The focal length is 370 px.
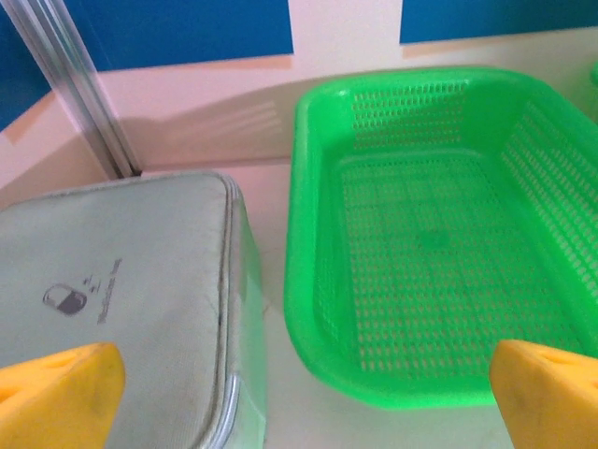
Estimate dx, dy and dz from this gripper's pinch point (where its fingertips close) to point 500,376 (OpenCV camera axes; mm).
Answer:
(48, 3, -3)

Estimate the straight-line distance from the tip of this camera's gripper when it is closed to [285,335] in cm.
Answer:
22.8

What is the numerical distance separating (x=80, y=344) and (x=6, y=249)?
0.13m

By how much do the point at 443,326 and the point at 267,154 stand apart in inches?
13.39

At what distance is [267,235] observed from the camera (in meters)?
0.41

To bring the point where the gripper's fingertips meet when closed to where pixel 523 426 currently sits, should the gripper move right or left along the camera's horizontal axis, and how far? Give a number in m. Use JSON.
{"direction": "right", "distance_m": 0.049}

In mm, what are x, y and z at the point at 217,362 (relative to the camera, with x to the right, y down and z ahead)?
(-47, 79, 209)

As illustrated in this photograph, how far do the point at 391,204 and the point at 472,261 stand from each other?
0.11m

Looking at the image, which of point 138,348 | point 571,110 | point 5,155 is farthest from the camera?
point 5,155

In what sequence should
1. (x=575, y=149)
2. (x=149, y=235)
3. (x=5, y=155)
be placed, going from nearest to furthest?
(x=149, y=235), (x=575, y=149), (x=5, y=155)

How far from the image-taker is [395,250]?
36.1 centimetres

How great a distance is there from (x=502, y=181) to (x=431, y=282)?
0.551ft

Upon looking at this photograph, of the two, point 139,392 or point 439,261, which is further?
point 439,261

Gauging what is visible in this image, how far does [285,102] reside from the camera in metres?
0.48

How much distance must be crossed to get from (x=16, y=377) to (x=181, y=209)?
242 mm

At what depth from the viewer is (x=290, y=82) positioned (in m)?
0.46

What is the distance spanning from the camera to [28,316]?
24.9 cm

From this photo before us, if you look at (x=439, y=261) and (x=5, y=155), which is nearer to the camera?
(x=439, y=261)

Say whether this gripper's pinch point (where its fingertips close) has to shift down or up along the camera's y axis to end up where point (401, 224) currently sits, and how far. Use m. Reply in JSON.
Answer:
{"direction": "up", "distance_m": 0.035}

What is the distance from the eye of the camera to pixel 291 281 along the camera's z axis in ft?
0.76

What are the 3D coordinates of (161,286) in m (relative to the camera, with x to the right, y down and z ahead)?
(-0.096, 0.043, 0.253)

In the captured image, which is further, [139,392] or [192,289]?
[192,289]

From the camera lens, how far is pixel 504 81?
405 millimetres

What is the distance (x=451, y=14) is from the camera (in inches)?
15.71

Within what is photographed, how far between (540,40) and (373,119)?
0.20m

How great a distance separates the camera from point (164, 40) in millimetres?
432

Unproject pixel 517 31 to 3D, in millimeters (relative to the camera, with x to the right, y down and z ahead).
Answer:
(243, -215, 407)
